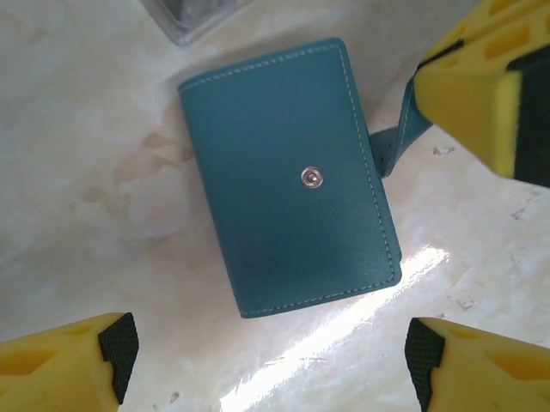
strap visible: yes
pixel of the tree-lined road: not in the image
